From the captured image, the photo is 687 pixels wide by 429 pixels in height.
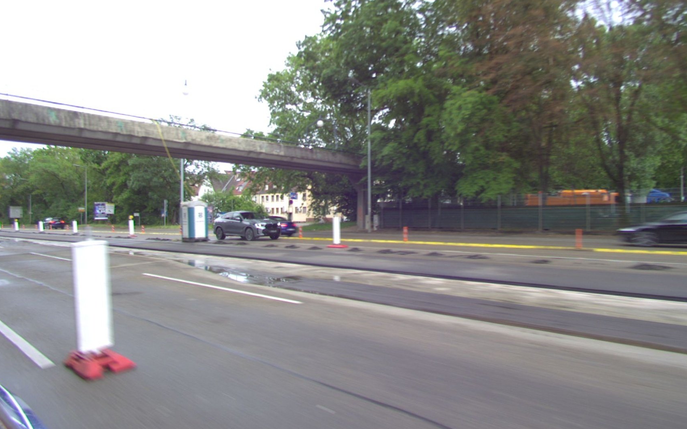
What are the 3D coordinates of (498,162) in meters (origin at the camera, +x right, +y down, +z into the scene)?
(10.31, -3.35, 26.83)

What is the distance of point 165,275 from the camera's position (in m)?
10.2

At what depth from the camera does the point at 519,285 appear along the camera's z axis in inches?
316

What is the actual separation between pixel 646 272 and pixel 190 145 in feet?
62.2

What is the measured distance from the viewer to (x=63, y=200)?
7613cm

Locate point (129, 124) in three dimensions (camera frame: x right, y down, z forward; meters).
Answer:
(-9.61, -3.92, 18.04)

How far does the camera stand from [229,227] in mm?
23590

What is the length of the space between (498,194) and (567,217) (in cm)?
458

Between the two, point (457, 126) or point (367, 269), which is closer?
point (367, 269)

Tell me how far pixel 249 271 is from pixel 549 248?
35.4ft

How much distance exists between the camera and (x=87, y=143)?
18.0 m

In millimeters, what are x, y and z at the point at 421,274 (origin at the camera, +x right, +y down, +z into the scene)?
(1858, 1387, 9615)

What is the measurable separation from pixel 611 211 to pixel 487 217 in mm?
6861

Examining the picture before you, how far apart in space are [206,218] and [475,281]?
18249 millimetres

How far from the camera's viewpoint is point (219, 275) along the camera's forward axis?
983cm

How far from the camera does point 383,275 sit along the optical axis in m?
9.62

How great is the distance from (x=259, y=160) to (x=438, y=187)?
11.8 meters

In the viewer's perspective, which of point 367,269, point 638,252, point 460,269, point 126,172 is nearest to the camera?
point 460,269

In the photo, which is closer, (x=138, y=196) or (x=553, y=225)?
(x=553, y=225)

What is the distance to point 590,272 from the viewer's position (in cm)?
877

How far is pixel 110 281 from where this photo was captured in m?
9.47

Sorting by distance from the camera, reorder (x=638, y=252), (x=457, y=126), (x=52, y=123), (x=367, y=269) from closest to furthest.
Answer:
(x=367, y=269) < (x=638, y=252) < (x=52, y=123) < (x=457, y=126)

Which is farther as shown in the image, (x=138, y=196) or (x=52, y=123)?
(x=138, y=196)
